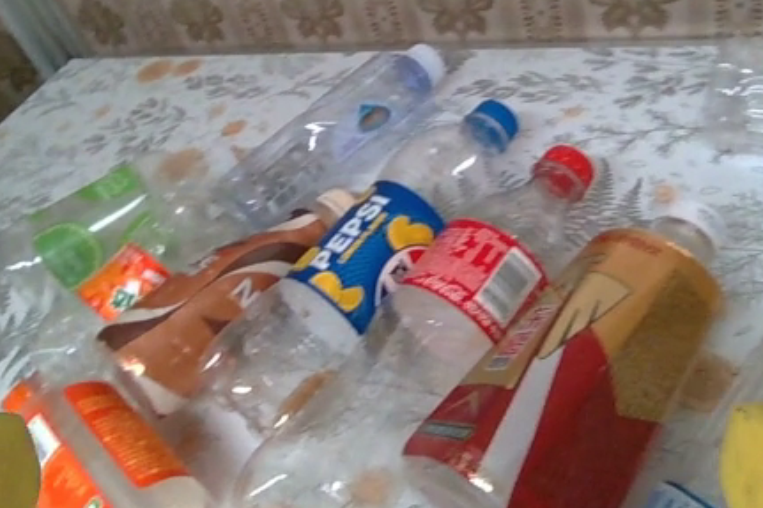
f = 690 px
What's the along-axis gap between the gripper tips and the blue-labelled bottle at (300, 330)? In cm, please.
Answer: About 19.8 cm.
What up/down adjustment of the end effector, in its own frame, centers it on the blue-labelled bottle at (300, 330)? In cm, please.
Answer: Down: 13.2 cm.
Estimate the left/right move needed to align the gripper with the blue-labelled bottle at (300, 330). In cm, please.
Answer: Left: 3.3 cm.
